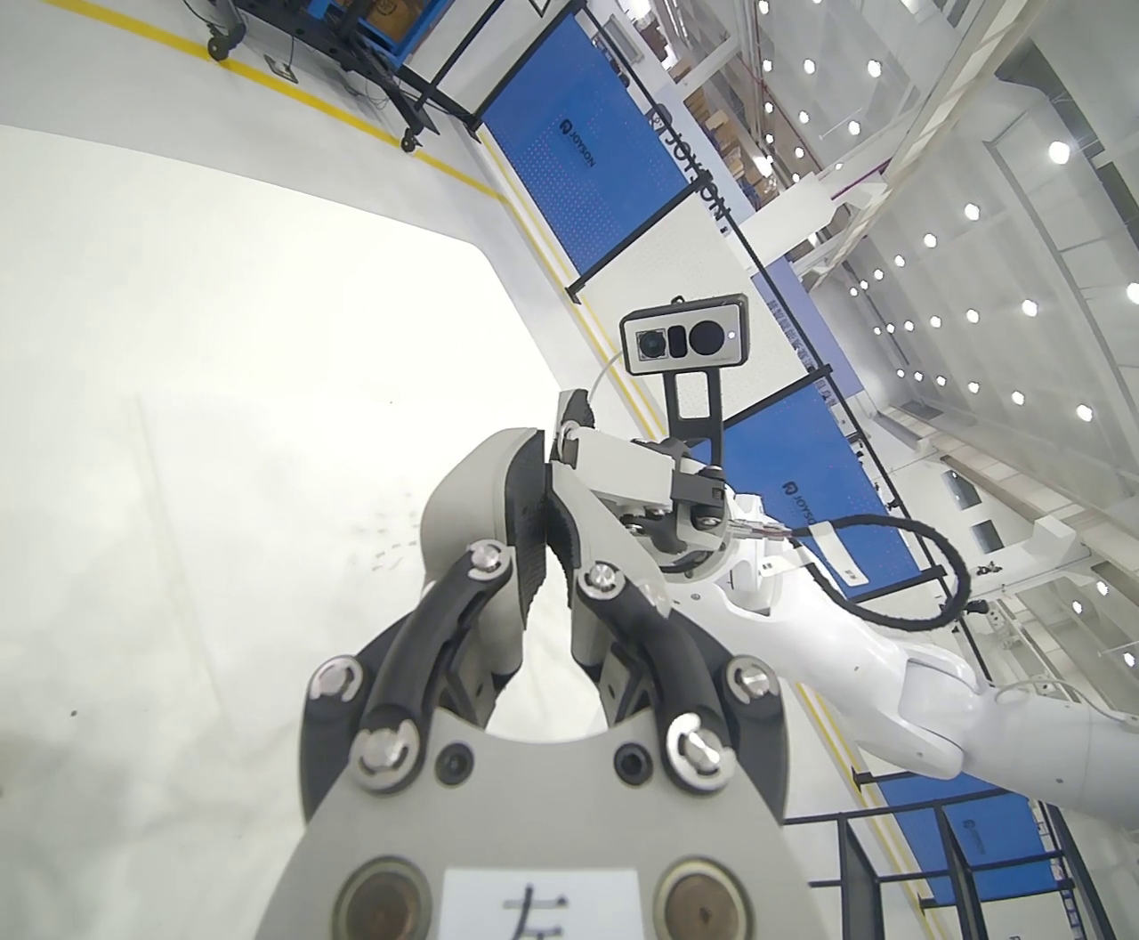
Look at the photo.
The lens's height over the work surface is 0.27 meters.
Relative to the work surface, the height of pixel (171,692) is 0.00 meters.
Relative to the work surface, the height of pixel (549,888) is 0.23 meters.
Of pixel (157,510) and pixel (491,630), pixel (157,510) is lower.
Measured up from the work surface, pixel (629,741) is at 0.23 meters.
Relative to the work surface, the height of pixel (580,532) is 0.22 meters.
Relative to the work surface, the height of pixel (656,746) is 0.24 meters.
